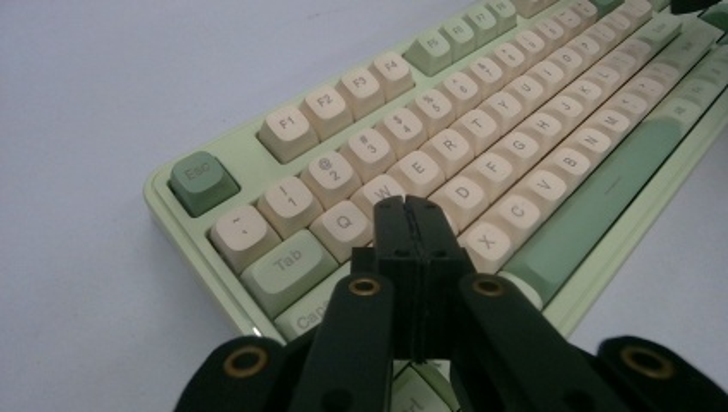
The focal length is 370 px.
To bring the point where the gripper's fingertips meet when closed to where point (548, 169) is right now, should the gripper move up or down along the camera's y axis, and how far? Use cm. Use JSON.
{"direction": "up", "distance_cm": 2.3}

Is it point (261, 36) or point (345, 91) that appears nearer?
point (345, 91)

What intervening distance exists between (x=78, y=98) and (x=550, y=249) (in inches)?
9.57

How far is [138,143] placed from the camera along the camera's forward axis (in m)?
0.185

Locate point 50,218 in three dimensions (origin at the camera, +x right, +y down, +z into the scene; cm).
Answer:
(-13.5, 0.5, 15.9)

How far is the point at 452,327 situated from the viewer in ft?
0.236

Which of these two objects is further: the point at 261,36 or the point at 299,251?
the point at 261,36

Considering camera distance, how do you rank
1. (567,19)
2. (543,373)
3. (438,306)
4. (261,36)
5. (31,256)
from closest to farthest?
(543,373)
(438,306)
(31,256)
(567,19)
(261,36)

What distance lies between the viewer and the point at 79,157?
0.587 feet

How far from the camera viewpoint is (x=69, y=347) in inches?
5.17

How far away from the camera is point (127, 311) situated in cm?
13.9

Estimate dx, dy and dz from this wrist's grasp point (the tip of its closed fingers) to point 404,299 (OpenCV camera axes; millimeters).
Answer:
(-2, 11, -39)

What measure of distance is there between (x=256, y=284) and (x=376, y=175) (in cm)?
6.0

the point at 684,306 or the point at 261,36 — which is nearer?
the point at 684,306

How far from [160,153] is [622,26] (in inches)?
10.34

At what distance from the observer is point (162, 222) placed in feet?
0.427

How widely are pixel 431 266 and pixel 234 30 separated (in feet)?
0.765

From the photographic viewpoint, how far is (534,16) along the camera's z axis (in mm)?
217

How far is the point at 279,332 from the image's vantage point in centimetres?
11.4

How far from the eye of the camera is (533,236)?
138 mm

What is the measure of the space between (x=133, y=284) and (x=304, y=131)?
0.090m

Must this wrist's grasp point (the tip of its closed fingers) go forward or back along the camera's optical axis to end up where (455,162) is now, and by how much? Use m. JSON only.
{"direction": "forward", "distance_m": 0.036}

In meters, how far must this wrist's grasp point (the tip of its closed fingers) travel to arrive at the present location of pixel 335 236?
0.023

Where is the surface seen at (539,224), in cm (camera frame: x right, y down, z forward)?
(6.6, 0.7, 13.9)

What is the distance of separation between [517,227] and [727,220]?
0.126 m

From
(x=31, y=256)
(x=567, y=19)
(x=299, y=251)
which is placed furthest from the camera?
(x=567, y=19)

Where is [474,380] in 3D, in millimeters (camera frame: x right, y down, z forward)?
(19, 30, 65)
